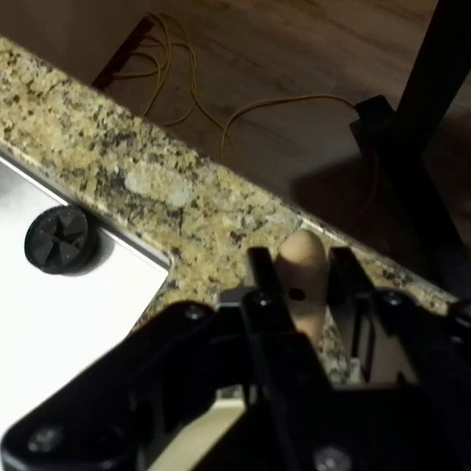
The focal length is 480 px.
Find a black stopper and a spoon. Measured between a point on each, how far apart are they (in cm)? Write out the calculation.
Black stopper: pixel (59, 239), depth: about 56.3 cm
Spoon: pixel (303, 258), depth: about 16.2 cm
Difference in the image plane: about 21.4 cm
Depth difference = 56.3 - 16.2 = 40.1 cm
Total distance = sqrt(difference in the image plane^2 + depth difference^2) = sqrt(21.4^2 + 40.1^2) = 45.5 cm
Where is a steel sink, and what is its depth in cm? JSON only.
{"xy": [12, 314], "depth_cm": 58.0}
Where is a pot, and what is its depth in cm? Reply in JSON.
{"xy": [201, 435], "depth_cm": 32.5}
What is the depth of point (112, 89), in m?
1.460
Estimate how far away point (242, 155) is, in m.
1.347
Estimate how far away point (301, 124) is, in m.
1.342
